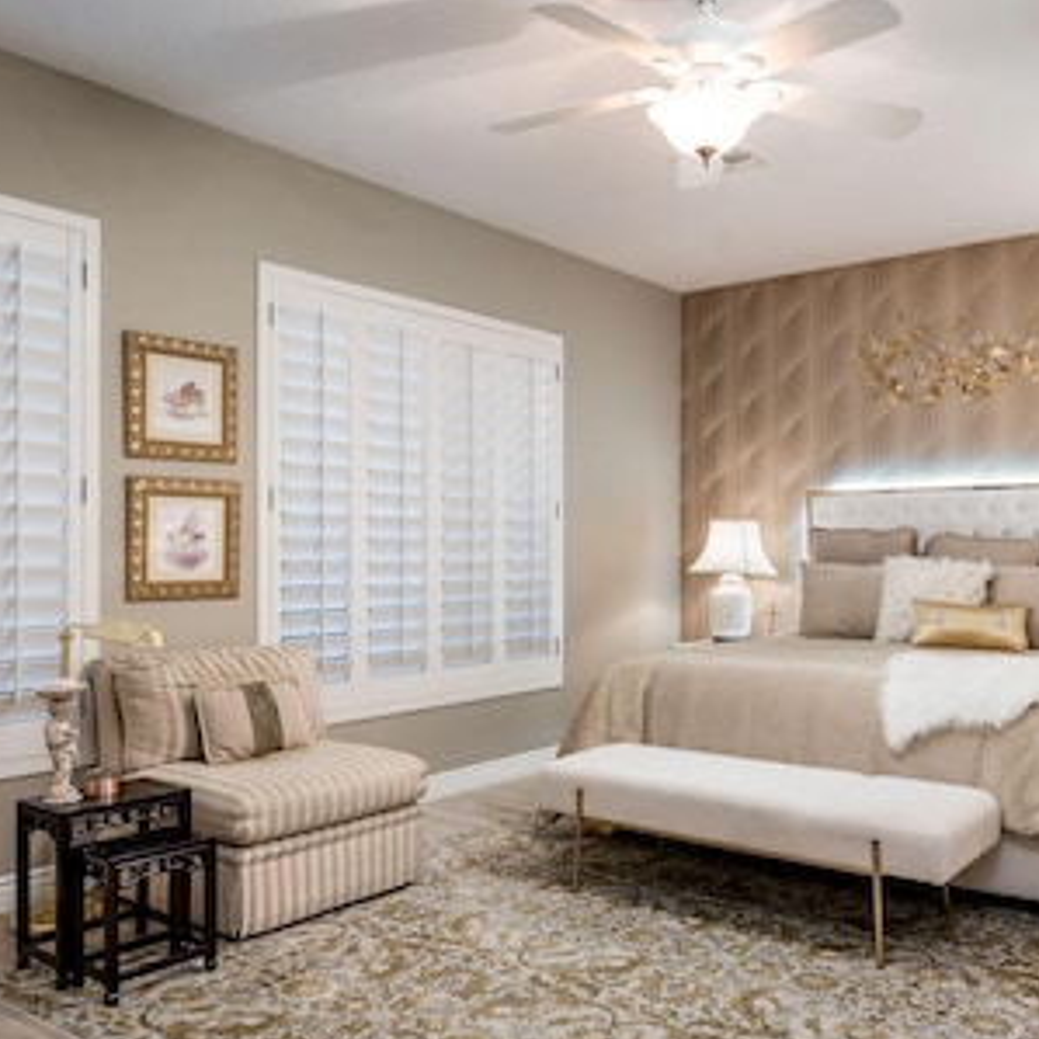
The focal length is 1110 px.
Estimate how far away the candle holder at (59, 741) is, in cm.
308.8
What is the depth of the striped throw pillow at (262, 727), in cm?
364.3
